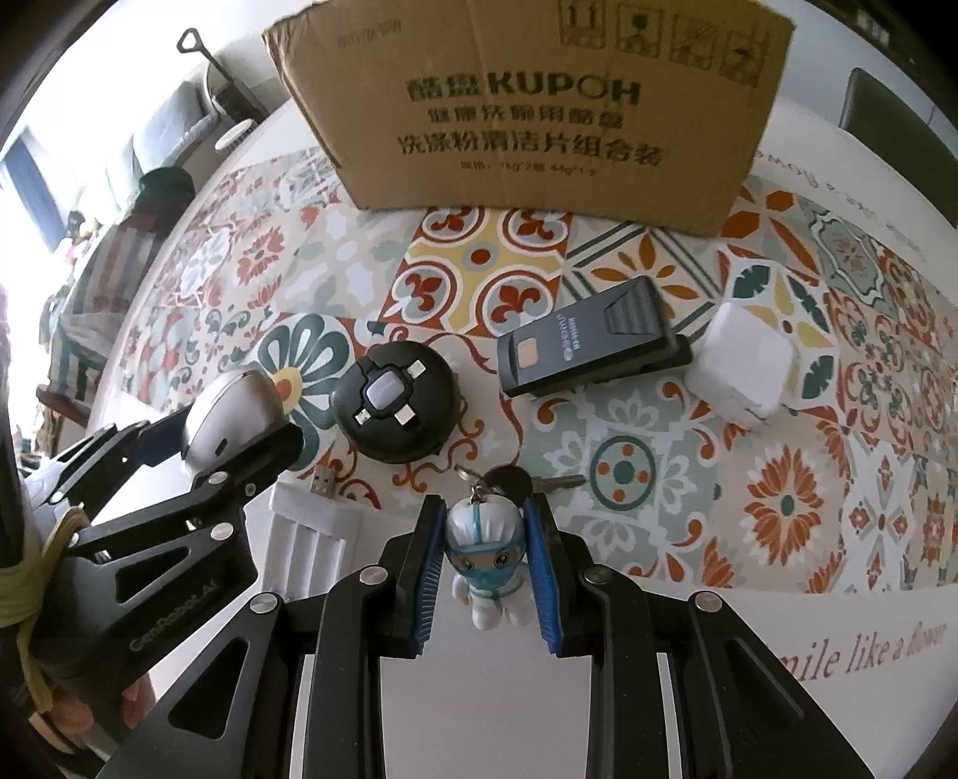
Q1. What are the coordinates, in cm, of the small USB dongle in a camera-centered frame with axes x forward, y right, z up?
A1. [16.6, -7.9, -3.3]

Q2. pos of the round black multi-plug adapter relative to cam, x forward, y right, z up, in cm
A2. [14.4, -3.6, 0.2]

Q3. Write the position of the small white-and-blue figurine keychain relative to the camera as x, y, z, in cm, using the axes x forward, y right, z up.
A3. [9.8, 0.1, -4.3]

